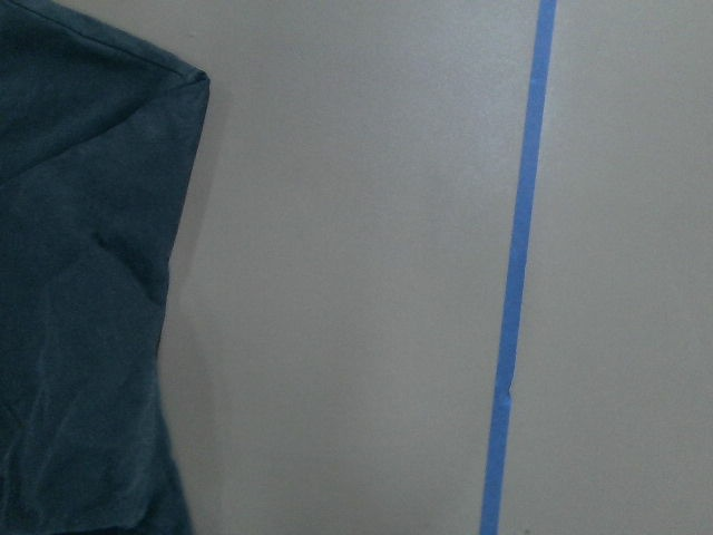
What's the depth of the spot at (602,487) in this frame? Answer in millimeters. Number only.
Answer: 285
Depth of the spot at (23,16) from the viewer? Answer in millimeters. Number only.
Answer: 321
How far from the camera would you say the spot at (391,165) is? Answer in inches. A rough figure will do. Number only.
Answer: 12
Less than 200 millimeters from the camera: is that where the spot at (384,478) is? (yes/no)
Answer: no
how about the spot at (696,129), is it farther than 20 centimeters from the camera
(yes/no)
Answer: yes
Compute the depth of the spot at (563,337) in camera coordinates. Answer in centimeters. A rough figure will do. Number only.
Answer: 29
